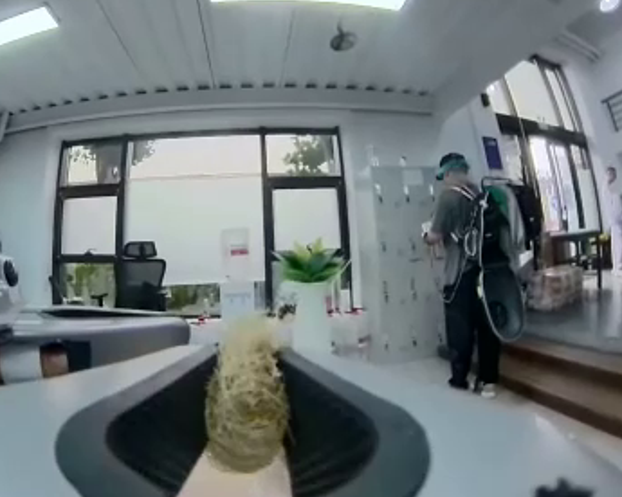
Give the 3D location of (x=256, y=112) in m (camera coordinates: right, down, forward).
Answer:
(-0.569, -1.530, 2.765)

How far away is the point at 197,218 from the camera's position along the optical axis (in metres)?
2.873

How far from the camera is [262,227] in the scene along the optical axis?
3042 mm

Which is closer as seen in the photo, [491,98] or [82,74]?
[82,74]

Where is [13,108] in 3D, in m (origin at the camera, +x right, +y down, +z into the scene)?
(-3.549, -1.635, 1.790)

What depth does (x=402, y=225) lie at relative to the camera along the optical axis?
2.593 metres

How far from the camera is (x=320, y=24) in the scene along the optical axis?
1.829 meters

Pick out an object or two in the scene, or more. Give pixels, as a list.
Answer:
- scrubber (247,407)

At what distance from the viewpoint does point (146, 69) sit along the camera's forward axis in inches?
77.48

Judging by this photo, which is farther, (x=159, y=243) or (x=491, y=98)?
(x=491, y=98)

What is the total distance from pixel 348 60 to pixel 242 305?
8.551 ft

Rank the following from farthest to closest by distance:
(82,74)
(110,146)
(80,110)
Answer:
(110,146) → (80,110) → (82,74)

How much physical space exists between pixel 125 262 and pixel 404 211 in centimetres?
276.8

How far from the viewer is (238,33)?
1.788 m

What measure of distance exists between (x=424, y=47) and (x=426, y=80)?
630 millimetres

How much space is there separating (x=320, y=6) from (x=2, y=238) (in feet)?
13.753

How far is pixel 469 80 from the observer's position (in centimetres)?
258.0

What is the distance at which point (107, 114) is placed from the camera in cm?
223.6
